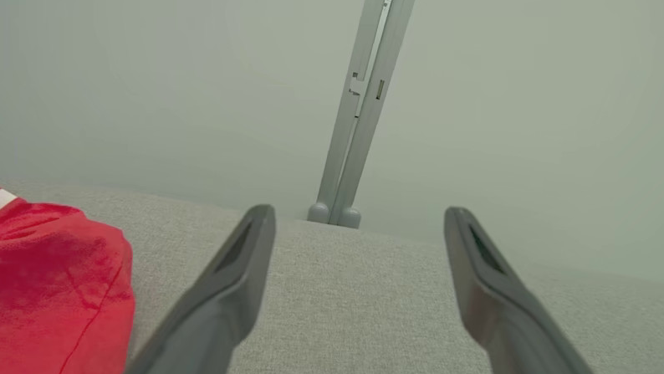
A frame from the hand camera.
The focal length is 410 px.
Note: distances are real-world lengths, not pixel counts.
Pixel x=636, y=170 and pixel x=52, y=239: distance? 102.8 centimetres
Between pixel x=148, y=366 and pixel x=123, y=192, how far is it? 45.4 centimetres
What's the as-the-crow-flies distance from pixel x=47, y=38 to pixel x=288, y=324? 63.1 centimetres
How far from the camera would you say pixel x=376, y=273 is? 41.6 centimetres
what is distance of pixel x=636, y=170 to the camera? 85.0 centimetres
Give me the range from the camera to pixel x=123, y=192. 46.6 centimetres
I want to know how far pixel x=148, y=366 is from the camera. 6.3 centimetres
